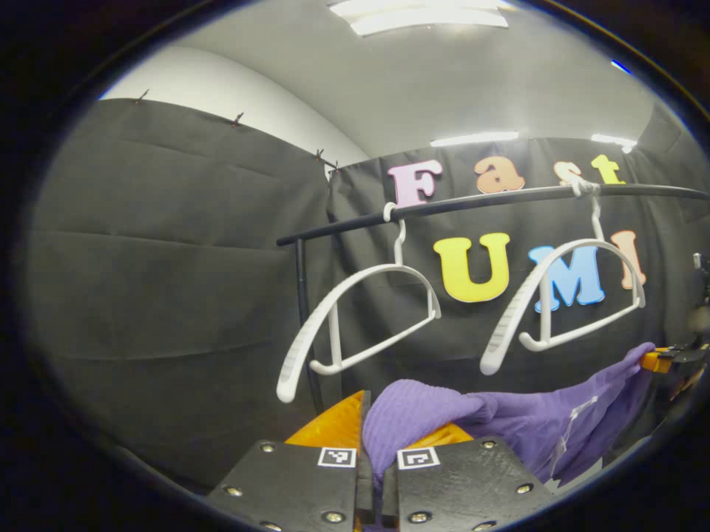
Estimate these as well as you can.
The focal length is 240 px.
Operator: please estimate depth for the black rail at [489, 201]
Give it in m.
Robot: Estimated at 0.252 meters.
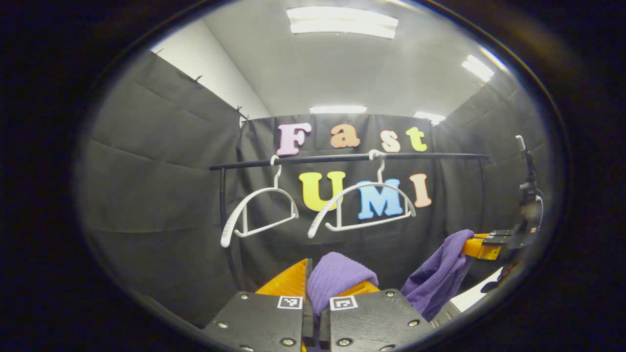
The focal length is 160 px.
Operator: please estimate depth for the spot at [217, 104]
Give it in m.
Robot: Estimated at 0.996 meters.
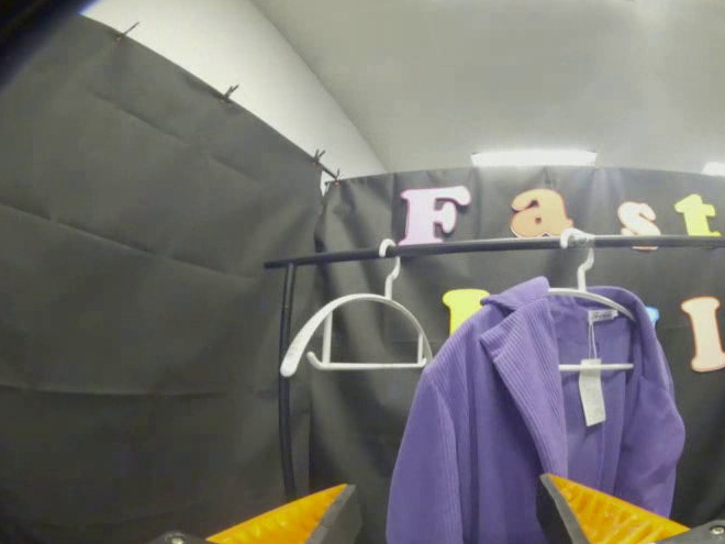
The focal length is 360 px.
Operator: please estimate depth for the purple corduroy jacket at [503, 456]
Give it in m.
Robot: Estimated at 0.262 meters.
